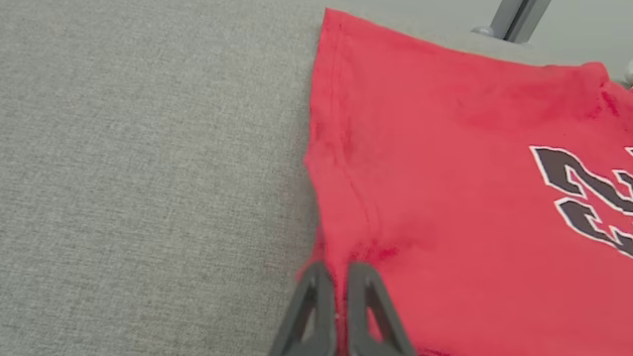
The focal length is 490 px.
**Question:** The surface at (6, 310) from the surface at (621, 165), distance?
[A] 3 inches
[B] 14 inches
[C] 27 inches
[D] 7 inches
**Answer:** [B] 14 inches

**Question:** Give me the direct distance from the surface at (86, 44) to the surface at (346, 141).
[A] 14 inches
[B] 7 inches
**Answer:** [B] 7 inches

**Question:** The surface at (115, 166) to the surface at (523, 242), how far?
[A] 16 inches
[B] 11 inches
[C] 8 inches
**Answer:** [C] 8 inches

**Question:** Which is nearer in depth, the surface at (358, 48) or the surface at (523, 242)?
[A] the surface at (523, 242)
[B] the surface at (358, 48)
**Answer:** [A] the surface at (523, 242)

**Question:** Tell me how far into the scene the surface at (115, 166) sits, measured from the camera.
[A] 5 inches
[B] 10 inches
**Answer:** [B] 10 inches

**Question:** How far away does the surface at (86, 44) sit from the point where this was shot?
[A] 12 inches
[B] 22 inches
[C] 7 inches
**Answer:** [A] 12 inches

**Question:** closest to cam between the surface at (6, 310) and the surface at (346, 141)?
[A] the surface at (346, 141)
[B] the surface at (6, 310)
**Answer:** [B] the surface at (6, 310)

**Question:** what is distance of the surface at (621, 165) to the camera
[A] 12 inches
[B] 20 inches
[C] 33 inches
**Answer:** [A] 12 inches

